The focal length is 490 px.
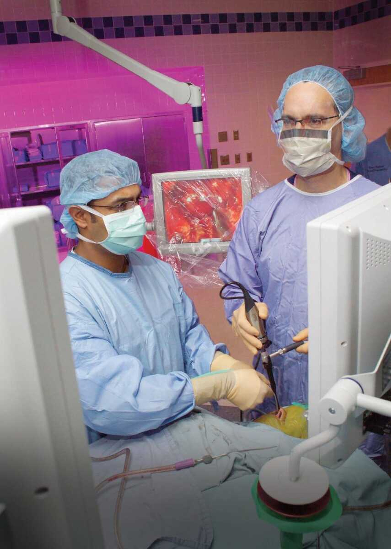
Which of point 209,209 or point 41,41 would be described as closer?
point 209,209

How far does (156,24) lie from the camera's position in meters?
4.17

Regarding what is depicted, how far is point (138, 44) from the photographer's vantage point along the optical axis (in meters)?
4.16

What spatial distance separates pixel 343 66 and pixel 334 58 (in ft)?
1.60

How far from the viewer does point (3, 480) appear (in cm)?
46

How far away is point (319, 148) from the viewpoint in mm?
1591

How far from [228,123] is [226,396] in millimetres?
3644

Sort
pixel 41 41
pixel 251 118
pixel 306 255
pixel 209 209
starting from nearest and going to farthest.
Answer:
pixel 306 255
pixel 209 209
pixel 41 41
pixel 251 118

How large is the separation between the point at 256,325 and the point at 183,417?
324mm

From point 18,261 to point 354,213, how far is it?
0.58 metres

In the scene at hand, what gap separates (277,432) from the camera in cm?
123

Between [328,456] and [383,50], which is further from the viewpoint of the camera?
[383,50]

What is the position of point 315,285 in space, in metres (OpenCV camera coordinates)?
(0.19, 0.02, 0.79)

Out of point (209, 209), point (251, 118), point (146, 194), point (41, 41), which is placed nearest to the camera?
point (209, 209)

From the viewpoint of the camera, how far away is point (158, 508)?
3.26 ft

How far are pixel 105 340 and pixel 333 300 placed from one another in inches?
27.2

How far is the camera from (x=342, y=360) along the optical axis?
813mm

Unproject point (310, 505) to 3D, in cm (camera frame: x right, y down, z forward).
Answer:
(15, 31, 67)

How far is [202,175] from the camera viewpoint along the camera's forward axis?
2.21m

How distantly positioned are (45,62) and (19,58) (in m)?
0.20

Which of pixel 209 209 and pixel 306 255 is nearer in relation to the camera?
pixel 306 255

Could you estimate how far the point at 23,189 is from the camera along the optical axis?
445 centimetres

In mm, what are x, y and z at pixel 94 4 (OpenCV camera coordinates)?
(-817, -2169, 3975)
